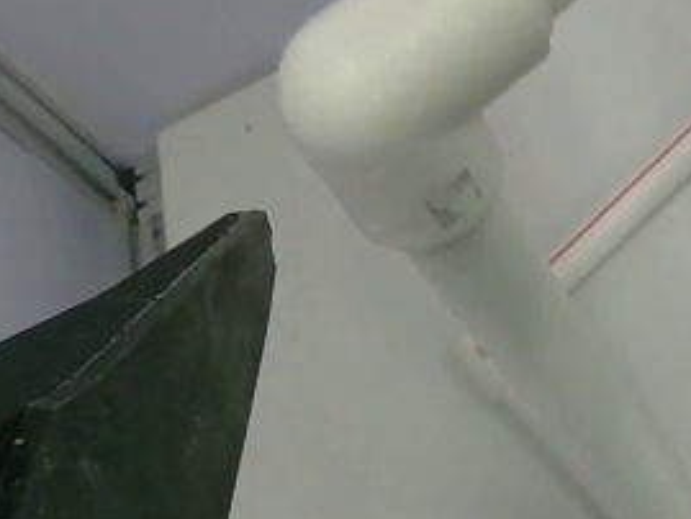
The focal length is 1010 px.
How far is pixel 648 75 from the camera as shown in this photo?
0.638 meters

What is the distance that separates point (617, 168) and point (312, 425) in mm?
245

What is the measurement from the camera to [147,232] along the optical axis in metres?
0.842

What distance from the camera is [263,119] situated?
2.611ft

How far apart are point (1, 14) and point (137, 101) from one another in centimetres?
12.7

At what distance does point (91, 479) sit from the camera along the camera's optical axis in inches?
3.68

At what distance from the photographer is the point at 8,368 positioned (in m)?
0.097

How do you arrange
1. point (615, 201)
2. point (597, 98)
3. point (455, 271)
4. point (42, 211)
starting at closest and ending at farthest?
point (455, 271)
point (615, 201)
point (597, 98)
point (42, 211)

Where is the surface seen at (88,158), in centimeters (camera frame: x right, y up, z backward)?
(-20.5, 8.4, -84.0)

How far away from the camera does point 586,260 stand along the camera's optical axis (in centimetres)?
59.3

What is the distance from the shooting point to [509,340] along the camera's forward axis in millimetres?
236

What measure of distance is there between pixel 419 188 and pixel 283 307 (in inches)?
19.95

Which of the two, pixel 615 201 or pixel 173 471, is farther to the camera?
pixel 615 201

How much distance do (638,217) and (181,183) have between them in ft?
1.212

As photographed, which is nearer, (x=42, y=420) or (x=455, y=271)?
(x=42, y=420)

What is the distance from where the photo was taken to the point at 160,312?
0.110 m

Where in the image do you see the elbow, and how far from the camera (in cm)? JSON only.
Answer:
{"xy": [417, 78], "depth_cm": 17.5}

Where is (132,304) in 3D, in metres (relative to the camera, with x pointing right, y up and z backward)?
(-0.022, -0.004, -0.112)
